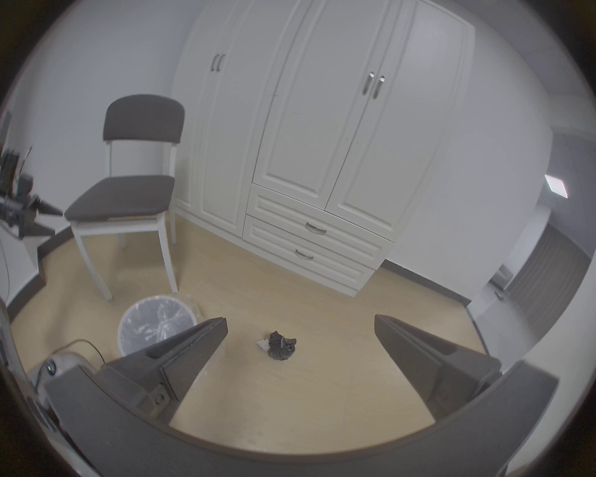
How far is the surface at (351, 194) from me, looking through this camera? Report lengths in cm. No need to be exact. Roughly 70 centimeters.
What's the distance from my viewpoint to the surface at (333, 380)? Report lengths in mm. 519 millimeters.
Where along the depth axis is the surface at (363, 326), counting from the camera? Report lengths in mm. Roughly 793 millimeters from the viewpoint.
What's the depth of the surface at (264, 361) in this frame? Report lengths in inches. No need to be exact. The surface at (264, 361) sits about 21 inches away.
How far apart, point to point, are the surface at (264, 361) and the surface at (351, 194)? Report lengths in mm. Close to 790 millimeters.
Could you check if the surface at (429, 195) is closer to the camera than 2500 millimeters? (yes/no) yes
